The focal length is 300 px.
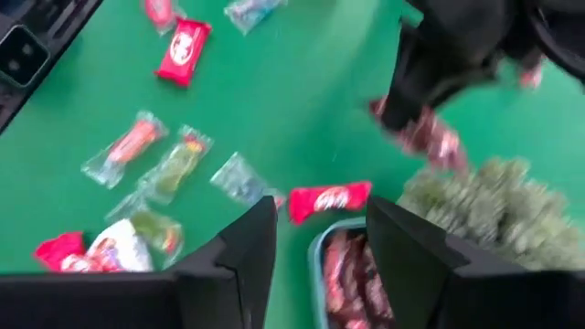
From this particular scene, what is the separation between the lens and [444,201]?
227 millimetres

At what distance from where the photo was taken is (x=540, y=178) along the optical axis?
0.389 meters

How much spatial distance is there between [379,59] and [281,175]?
7.86 inches

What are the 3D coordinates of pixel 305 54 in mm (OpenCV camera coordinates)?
(16, -129, 353)

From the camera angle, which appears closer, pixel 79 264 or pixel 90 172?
pixel 79 264

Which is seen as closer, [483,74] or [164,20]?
[483,74]

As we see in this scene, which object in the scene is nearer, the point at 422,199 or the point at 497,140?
the point at 422,199

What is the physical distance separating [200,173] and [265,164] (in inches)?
2.57

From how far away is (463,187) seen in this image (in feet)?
0.741

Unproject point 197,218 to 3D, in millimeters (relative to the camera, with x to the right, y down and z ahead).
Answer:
(-90, 53, 282)

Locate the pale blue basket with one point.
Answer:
[319,247]

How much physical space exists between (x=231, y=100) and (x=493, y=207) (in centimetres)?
25.5

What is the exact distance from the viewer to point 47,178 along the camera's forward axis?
10.33 inches

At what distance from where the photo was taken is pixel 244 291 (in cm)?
6.2

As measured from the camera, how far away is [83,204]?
0.865ft

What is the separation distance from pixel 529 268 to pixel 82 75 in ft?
1.348

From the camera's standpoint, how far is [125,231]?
0.248 metres

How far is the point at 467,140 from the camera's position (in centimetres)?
37.7
